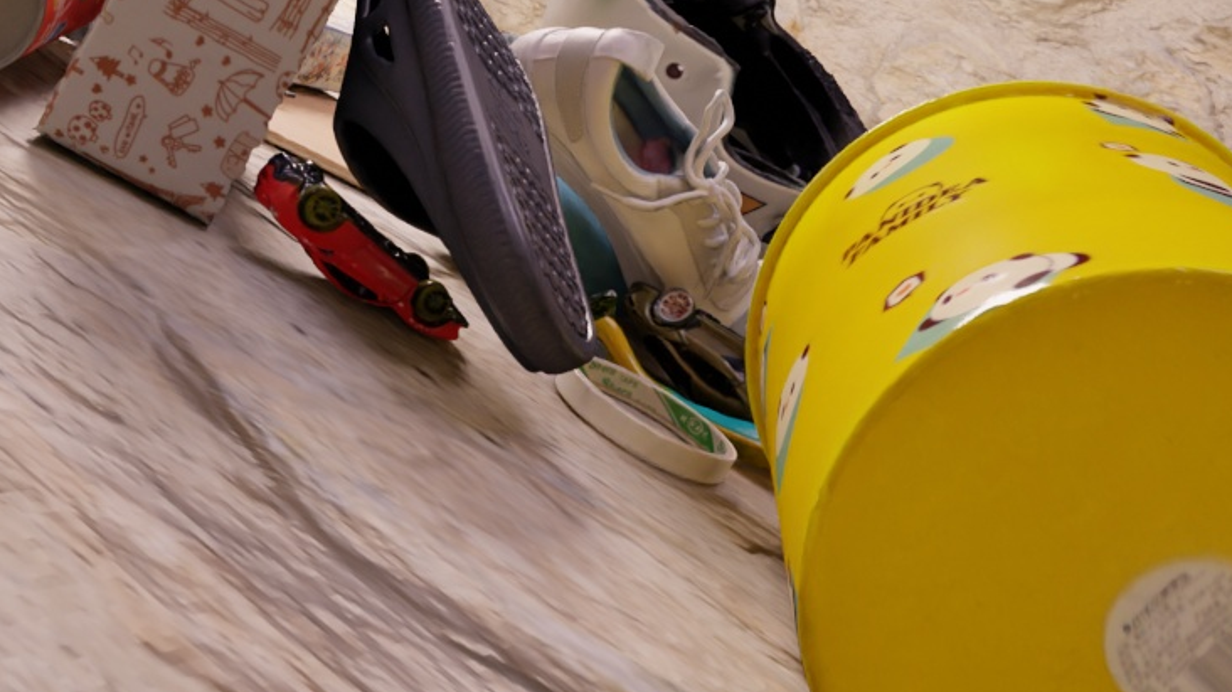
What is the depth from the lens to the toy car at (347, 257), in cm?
62.7
